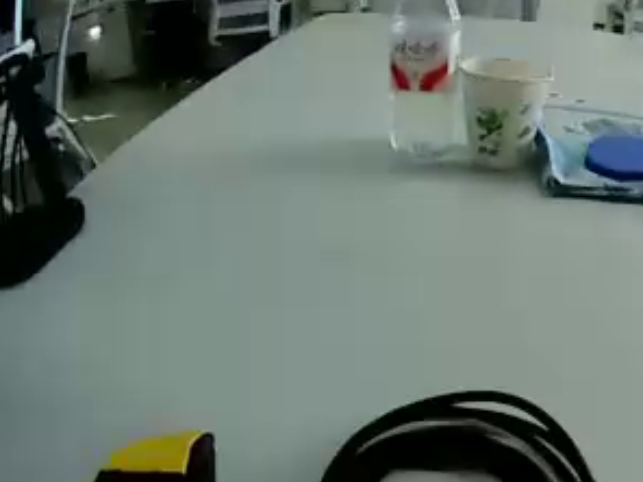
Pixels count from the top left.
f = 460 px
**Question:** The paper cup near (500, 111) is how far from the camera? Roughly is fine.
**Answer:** Roughly 32 cm.

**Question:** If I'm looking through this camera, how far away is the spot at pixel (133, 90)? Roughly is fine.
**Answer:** Roughly 349 cm.

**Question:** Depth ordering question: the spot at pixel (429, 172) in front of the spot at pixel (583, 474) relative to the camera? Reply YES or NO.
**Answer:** NO.

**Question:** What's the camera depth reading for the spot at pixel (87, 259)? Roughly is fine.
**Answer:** Roughly 32 cm.

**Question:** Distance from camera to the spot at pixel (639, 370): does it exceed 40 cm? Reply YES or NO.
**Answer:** NO.

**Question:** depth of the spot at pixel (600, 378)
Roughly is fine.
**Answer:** Roughly 18 cm.

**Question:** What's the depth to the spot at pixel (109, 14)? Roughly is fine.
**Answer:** Roughly 352 cm.

